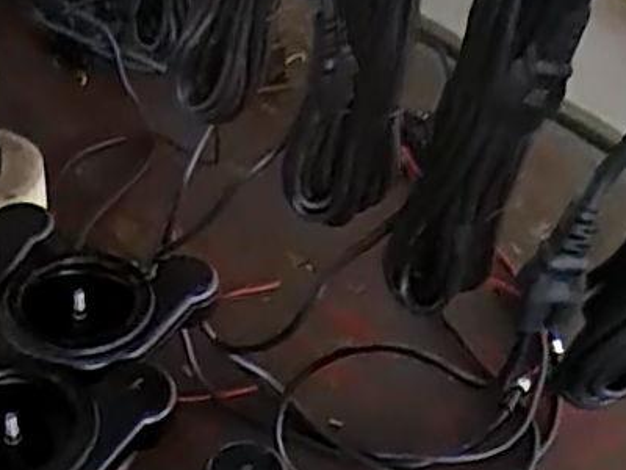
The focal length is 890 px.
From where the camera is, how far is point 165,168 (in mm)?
1065

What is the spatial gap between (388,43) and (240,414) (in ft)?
1.41

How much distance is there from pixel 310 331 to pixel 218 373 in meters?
0.11

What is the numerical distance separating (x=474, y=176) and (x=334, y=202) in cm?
15.2

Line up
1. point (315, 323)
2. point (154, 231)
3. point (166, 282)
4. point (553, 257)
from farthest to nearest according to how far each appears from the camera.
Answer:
point (154, 231), point (315, 323), point (166, 282), point (553, 257)

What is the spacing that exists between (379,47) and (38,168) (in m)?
0.54

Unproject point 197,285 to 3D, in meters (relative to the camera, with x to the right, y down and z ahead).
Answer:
(-0.090, 0.040, 0.692)

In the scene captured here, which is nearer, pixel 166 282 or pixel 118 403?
pixel 118 403

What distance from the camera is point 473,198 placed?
0.49 meters

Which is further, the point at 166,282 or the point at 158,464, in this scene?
the point at 166,282

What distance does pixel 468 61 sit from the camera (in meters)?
0.45

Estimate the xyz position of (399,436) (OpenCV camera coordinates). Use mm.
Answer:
(82, 192, 855)

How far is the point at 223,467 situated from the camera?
0.57 m

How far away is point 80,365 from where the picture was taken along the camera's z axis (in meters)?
0.63

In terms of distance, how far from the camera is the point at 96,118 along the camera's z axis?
112.9cm

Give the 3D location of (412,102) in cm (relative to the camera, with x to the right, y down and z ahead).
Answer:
(6.1, -8.1, 56.3)

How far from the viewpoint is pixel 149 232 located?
998mm

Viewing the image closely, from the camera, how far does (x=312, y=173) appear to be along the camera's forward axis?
0.60m

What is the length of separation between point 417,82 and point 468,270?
0.12 meters

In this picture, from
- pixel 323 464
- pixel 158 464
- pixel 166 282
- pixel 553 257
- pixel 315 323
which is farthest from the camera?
pixel 315 323

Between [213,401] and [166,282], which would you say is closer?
[166,282]

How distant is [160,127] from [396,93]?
603 mm

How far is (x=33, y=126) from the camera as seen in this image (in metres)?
1.14
